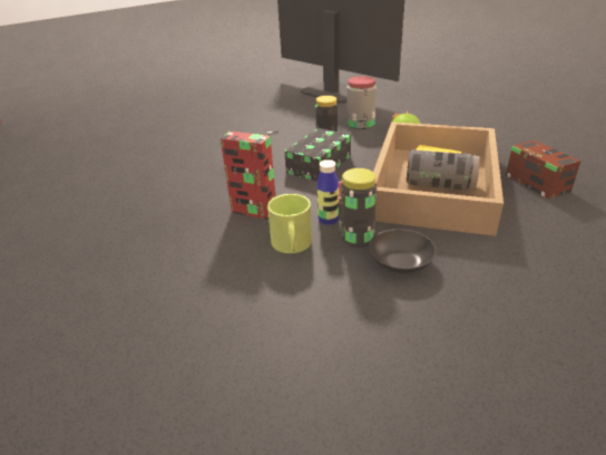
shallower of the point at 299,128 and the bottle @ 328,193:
The bottle @ 328,193
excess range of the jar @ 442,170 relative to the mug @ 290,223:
17.5 cm
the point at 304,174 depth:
113.9 cm
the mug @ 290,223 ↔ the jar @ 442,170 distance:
39.6 cm
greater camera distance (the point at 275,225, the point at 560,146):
The point at 560,146
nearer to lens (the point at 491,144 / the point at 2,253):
The point at 2,253
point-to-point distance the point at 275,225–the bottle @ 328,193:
13.5 cm
